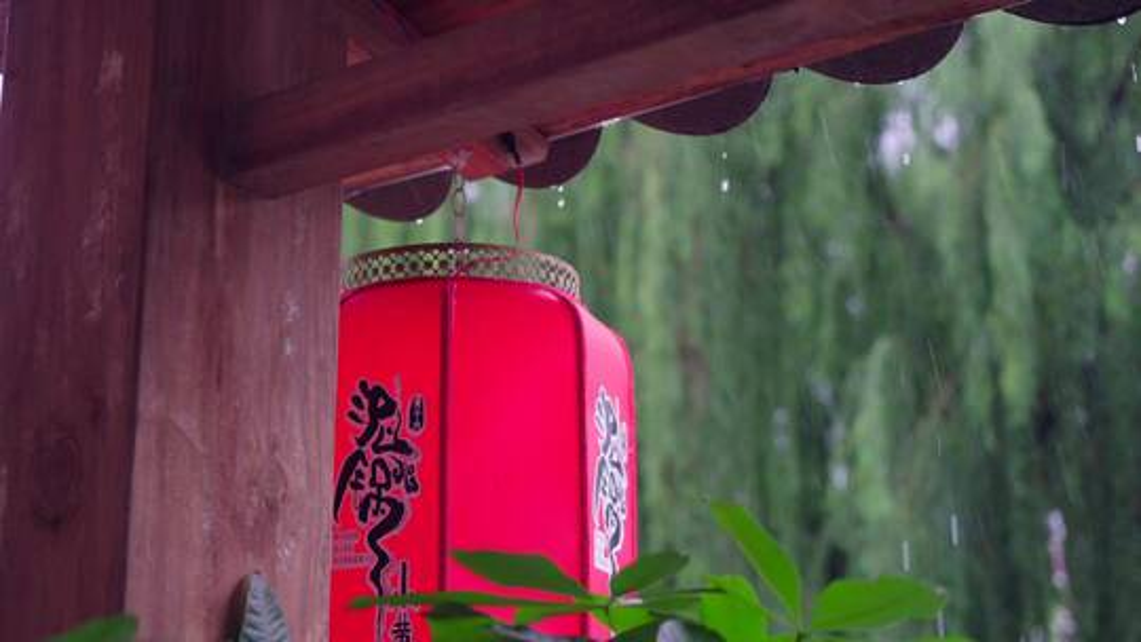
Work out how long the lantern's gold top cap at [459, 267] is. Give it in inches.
9.4 in.
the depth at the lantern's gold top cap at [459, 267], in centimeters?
227.6 cm.
